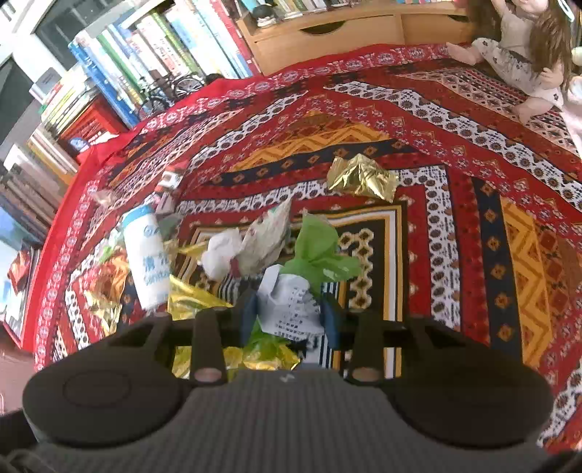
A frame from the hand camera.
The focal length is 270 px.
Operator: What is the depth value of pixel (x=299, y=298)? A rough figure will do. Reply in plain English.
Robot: Roughly 5 inches from the viewpoint.
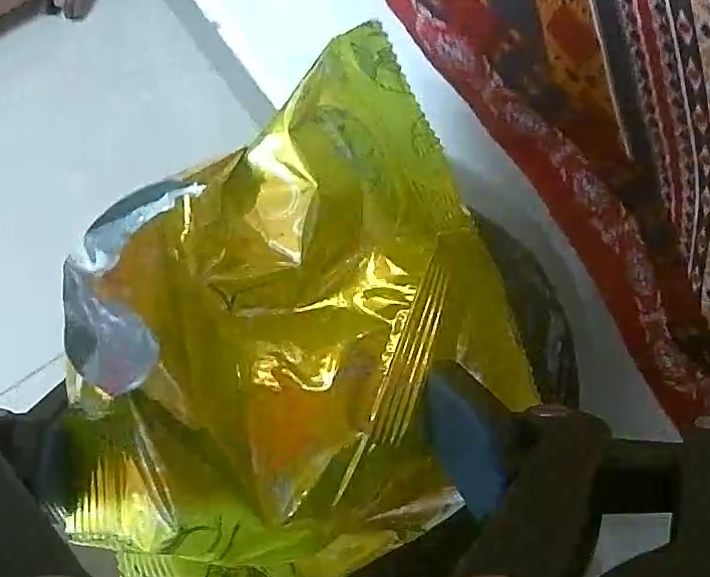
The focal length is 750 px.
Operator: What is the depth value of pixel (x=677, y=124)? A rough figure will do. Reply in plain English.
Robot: Roughly 12 inches from the viewpoint.
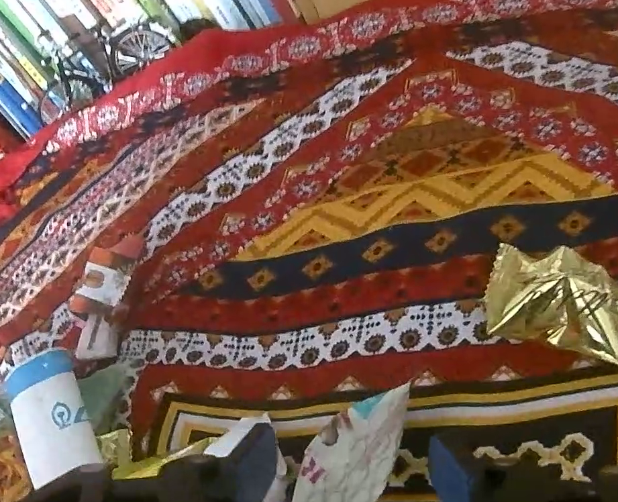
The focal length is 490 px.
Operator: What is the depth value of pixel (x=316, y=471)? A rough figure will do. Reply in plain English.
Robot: Roughly 6 inches from the viewpoint.
